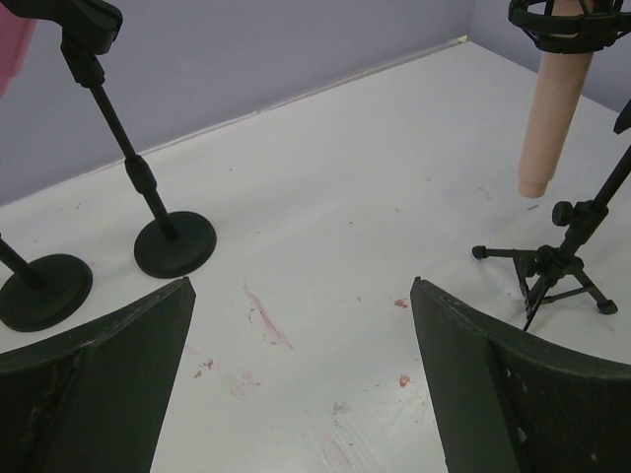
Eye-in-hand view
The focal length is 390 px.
1. Could you work out how far sideways the hand needs to shift to line up with the black knob near x=564, y=209?
Estimate: 21.5 cm right.
2. How far left or right of the fingertips is the tripod near x=550, y=263?
For the tripod near x=550, y=263: 23.7 cm right.
3. camera to the tripod near x=550, y=263 distance pls
I'd estimate 37.9 cm.
4. Is the gripper going to be short of the black knob near x=564, y=209 even after moving 25 cm in the direction it points?
no
